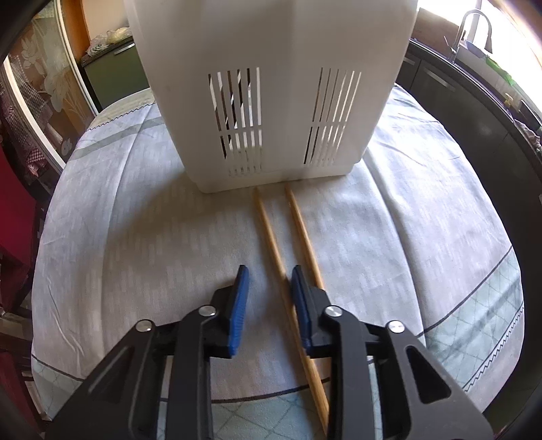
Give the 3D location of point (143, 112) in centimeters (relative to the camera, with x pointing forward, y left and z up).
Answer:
(22.8, 18.0, 15.7)

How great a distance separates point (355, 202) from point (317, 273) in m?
0.066

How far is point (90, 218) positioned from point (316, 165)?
21.1cm

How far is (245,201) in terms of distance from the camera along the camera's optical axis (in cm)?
15.3

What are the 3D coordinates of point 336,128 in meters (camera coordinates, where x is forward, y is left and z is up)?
(0.115, -0.041, 0.057)

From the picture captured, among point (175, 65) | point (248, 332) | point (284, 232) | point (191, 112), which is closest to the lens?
point (175, 65)

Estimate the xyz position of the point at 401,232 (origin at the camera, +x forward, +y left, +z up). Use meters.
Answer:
(0.141, -0.104, -0.009)

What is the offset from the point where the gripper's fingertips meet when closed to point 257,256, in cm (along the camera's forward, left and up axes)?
(0.3, 0.7, 1.2)

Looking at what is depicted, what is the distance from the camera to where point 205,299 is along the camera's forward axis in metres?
0.120

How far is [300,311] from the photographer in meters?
0.083

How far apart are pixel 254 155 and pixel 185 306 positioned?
4.16 inches

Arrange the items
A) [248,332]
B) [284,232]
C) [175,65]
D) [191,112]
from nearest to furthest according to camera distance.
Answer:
[175,65]
[191,112]
[248,332]
[284,232]

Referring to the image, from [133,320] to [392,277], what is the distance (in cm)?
18.3

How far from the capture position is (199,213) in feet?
0.487

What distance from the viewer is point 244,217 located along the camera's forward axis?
0.147m

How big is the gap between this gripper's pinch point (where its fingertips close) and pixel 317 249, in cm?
3.6

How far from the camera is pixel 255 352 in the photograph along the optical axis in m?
0.105

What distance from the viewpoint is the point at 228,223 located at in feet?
0.473

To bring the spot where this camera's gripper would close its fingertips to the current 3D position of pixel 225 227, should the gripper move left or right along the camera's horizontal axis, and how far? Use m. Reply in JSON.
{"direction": "left", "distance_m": 0.031}

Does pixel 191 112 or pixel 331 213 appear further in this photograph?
pixel 331 213

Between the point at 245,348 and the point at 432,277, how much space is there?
0.478 ft

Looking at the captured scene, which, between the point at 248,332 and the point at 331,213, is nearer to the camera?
the point at 248,332

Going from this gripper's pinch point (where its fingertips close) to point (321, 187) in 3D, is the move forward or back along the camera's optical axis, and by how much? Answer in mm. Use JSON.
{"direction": "forward", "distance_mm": 29}

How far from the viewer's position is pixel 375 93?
9.1 cm

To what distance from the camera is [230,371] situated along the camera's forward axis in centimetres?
9.9

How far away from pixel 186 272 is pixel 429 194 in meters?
0.222

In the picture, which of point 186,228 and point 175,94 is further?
point 186,228
